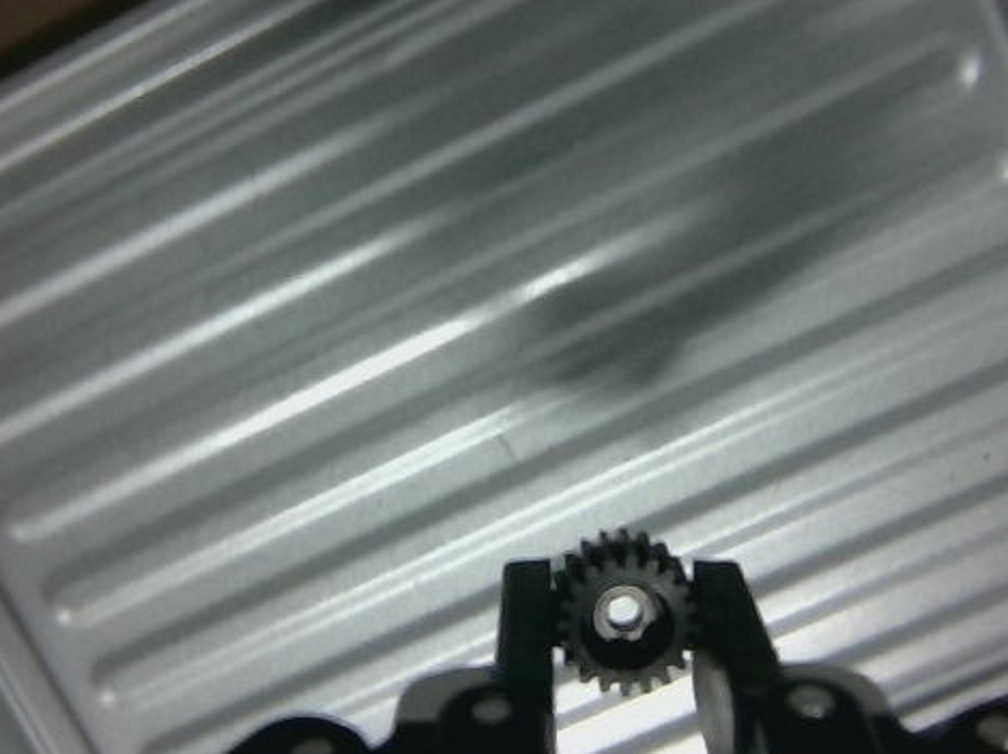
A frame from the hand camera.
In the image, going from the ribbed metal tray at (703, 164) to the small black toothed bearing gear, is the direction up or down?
down
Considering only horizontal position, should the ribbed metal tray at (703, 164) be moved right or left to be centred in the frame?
left
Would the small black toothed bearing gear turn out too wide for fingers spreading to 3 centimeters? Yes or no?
no
